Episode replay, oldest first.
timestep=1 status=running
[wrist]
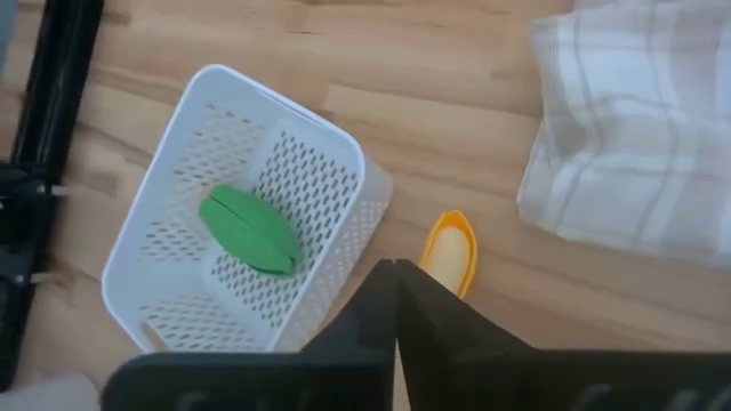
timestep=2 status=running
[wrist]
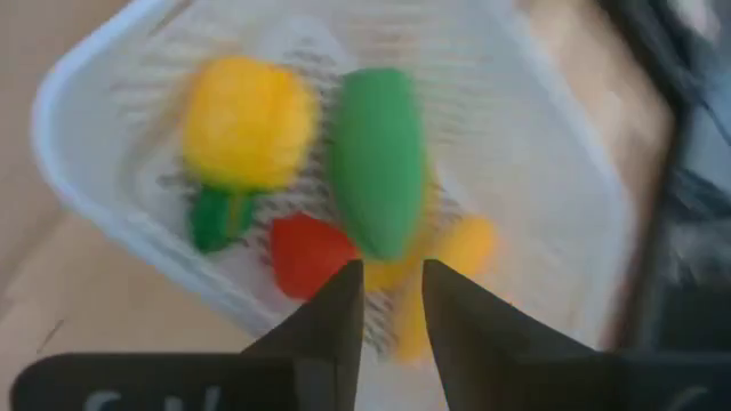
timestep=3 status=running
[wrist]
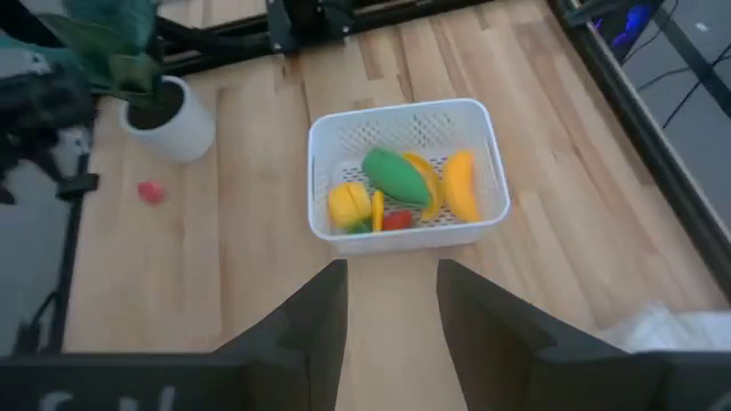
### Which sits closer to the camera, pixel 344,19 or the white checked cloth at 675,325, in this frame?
the white checked cloth at 675,325

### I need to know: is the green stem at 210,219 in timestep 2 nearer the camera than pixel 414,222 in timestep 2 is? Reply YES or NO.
YES

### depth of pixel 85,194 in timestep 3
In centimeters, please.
about 52.2 cm

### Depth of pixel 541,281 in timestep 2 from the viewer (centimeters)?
about 28.5 cm

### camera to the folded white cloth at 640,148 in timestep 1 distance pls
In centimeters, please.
about 18.1 cm

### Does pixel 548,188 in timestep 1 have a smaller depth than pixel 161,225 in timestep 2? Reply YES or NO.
NO

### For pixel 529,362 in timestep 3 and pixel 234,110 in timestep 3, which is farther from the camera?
pixel 234,110 in timestep 3

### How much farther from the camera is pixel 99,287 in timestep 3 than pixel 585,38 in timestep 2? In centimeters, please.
12.5 cm

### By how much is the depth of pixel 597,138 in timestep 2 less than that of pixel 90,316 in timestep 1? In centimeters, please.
7.2 cm

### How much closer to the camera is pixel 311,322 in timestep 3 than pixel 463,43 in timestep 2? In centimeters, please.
18.9 cm

